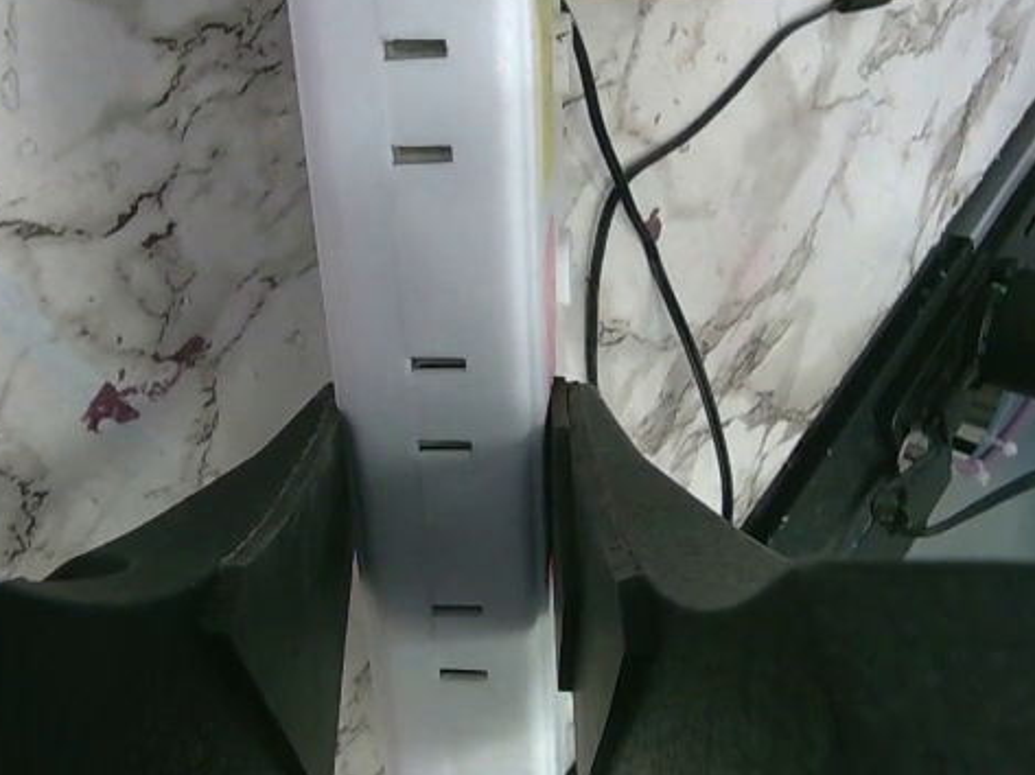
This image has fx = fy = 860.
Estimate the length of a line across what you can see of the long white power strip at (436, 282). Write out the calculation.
True size ≈ 3.1 cm
Endpoints: (325, 288), (550, 277)
Size in pixels = √((550 - 325)² + (288 - 277)²) = 225 px
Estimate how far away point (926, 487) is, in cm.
43.9
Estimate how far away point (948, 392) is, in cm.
41.6
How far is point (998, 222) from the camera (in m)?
0.434
